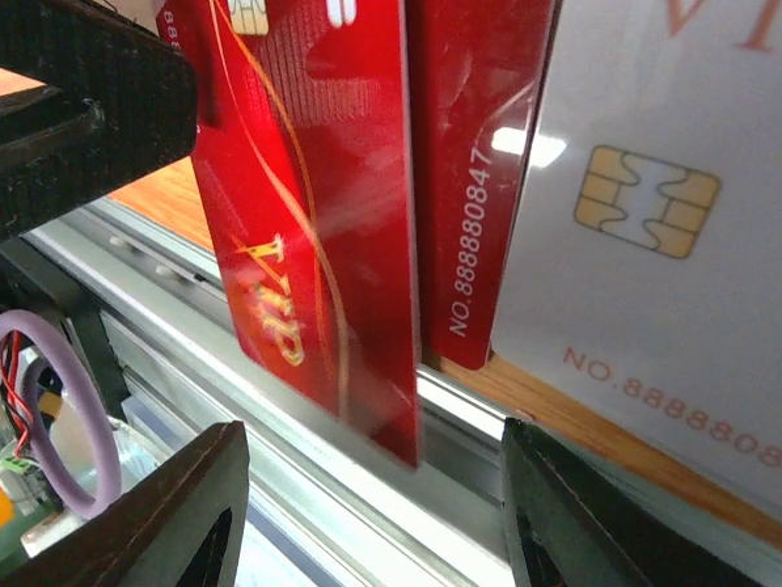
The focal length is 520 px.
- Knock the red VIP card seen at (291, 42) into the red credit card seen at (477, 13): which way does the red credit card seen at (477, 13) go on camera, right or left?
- Right
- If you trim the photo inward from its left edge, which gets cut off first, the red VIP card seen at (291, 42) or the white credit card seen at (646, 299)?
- The red VIP card
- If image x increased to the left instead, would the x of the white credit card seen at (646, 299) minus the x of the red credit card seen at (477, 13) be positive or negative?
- Negative
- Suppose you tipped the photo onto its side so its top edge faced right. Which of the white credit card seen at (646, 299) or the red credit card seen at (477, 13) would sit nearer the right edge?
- The red credit card
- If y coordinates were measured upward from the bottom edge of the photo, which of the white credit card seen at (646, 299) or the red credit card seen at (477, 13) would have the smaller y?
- The white credit card
